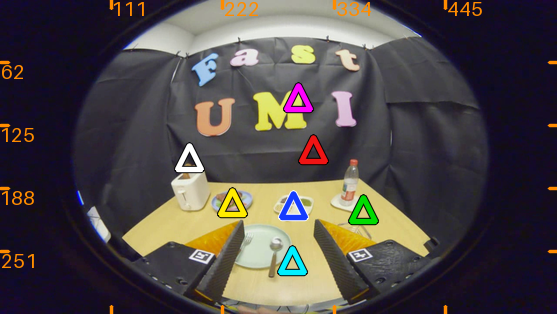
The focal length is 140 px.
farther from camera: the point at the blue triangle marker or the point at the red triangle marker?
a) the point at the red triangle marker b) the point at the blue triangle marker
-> a) the point at the red triangle marker
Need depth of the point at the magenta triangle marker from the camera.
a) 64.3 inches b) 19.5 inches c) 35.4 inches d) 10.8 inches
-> c) 35.4 inches
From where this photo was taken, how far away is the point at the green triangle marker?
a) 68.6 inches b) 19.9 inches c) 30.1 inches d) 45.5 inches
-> b) 19.9 inches
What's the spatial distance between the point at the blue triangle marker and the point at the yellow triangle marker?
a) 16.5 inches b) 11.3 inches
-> b) 11.3 inches
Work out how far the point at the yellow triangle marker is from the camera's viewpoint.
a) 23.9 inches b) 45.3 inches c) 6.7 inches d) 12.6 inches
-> a) 23.9 inches
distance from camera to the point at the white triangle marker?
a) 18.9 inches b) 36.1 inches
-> b) 36.1 inches
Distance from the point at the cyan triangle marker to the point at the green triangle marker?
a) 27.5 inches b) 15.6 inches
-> b) 15.6 inches
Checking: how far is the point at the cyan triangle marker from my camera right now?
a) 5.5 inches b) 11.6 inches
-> b) 11.6 inches
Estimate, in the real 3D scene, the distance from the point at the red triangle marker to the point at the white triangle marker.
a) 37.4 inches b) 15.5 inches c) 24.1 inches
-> a) 37.4 inches
